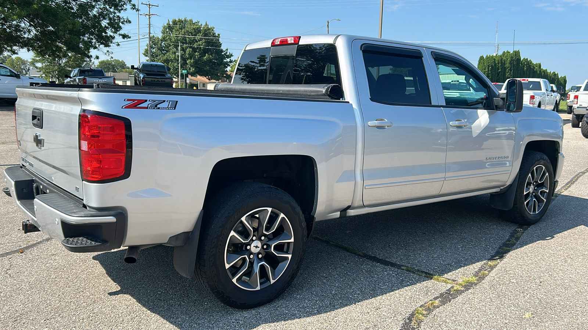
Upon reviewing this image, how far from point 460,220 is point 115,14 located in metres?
24.1

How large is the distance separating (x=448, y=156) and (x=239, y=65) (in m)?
2.36

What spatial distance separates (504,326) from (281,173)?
1877 millimetres

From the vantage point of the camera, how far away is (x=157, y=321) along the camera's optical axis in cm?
295

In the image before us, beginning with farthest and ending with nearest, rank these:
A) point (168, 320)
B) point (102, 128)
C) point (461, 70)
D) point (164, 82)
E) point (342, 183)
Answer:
point (164, 82)
point (461, 70)
point (342, 183)
point (168, 320)
point (102, 128)

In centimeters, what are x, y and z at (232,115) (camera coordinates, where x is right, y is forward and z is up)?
(-39, 292, 32)

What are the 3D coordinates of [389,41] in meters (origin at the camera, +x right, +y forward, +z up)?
(0.85, 4.13, 1.11)

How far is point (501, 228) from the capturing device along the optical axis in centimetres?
515

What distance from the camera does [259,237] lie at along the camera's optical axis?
10.4 feet

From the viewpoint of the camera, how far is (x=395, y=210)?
580 centimetres

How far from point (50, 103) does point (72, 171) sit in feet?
1.82

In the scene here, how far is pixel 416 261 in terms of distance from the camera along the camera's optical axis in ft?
13.4

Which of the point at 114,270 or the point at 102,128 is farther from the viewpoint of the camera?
the point at 114,270

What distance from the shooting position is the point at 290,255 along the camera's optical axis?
329 centimetres

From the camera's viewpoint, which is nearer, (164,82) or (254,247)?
(254,247)

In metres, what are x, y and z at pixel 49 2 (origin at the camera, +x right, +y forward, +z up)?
(-10.78, 20.31, 7.16)

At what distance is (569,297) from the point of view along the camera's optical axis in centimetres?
342

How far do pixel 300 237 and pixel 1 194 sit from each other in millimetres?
4686

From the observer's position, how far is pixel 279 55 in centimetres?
441

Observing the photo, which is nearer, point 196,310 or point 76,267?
point 196,310

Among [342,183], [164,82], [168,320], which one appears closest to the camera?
[168,320]

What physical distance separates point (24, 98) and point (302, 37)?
234cm

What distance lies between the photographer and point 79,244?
2533mm
